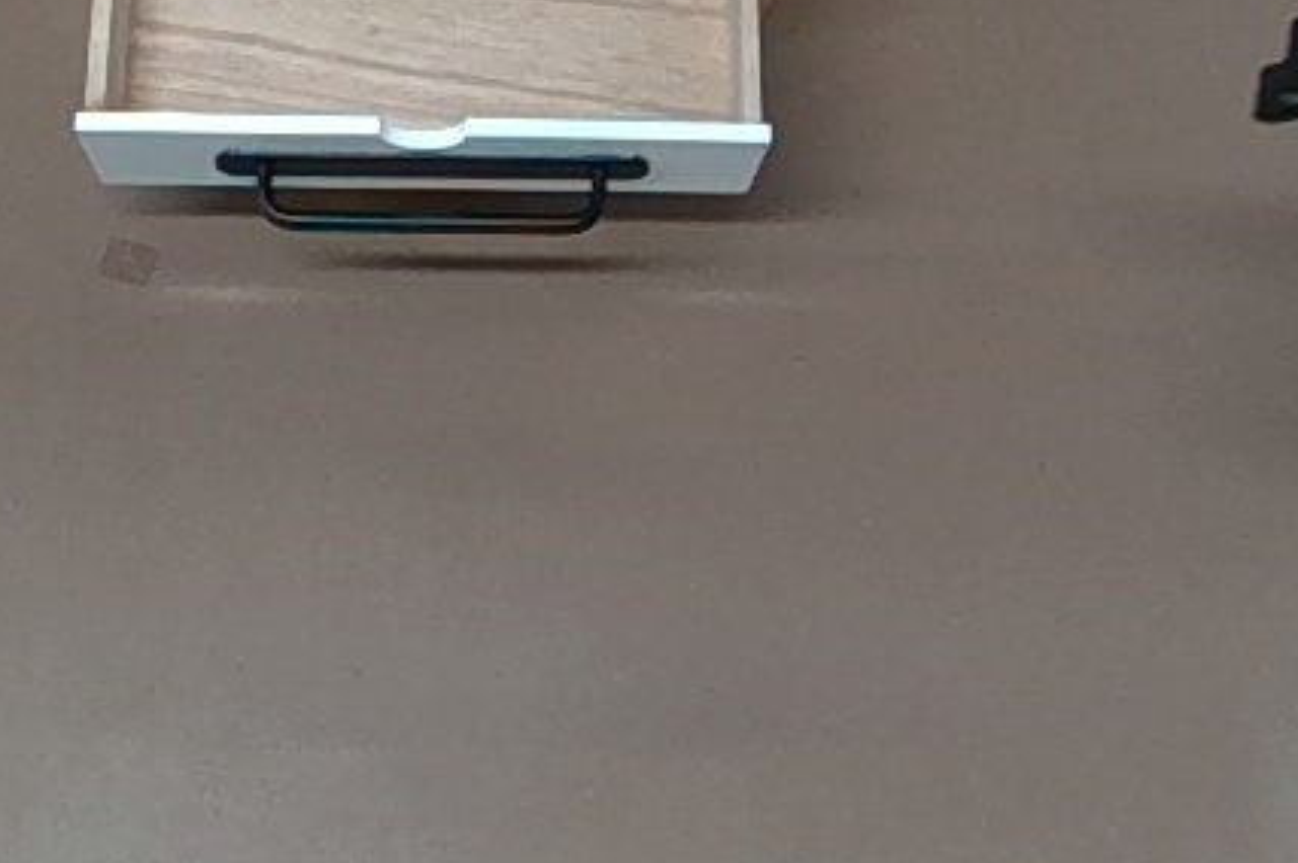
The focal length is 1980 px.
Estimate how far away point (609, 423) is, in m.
1.08
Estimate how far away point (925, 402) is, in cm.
108.3
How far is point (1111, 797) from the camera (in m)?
1.01
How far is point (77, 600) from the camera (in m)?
1.05
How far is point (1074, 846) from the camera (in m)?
1.00
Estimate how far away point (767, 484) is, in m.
1.07
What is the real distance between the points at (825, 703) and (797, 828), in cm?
6.5
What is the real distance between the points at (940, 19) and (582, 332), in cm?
28.6
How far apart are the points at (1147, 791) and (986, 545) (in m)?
0.14
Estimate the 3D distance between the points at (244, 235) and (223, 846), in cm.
32.8
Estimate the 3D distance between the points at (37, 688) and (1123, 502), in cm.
58.5
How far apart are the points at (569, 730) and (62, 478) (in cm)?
30.2
